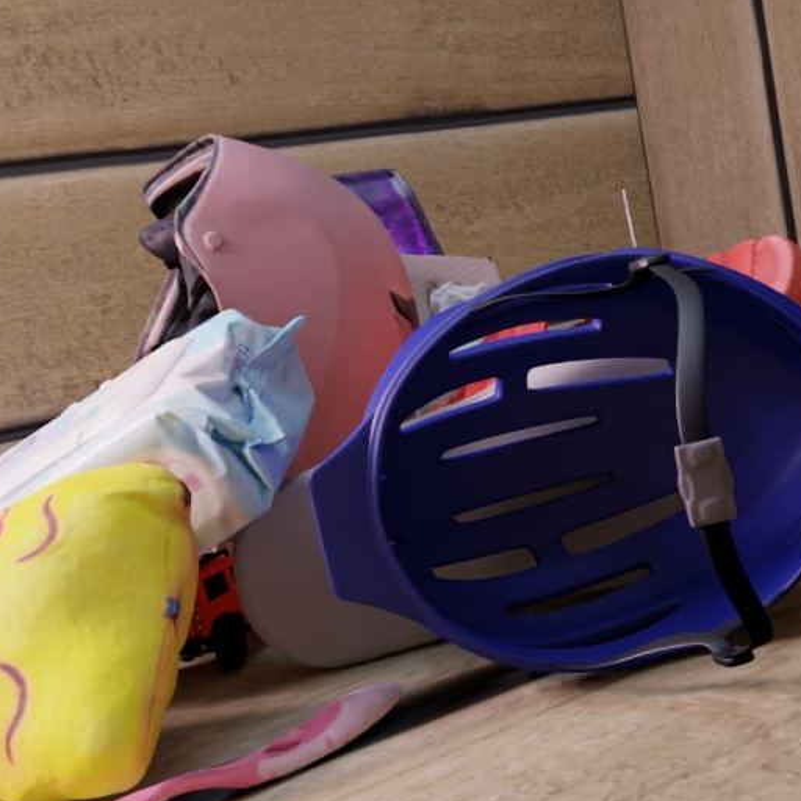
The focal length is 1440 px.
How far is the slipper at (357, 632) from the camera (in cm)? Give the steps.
Edge pixels: (233, 570), (670, 368)
True size parallel to the image plane ≈ 21.5 cm
Size in the image = √((670 - 233)² + (570 - 368)²) = 481 px
Distance from the camera = focal length · true size / size in the image = 1440 · 21.5 / 481 = 64.4 cm
